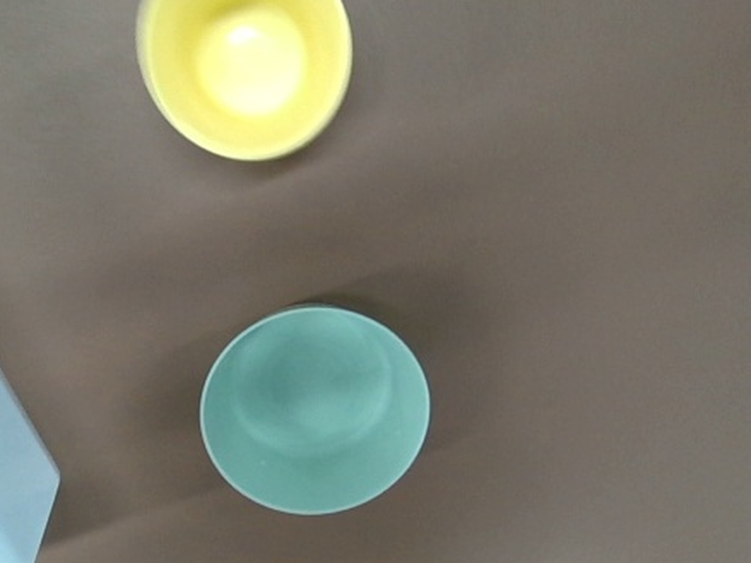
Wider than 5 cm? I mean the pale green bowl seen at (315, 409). Yes.
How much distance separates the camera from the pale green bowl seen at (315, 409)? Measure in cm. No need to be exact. 38 cm.
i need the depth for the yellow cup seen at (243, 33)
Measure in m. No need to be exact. 0.29 m.
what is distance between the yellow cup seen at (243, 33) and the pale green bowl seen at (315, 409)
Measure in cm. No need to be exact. 20 cm.
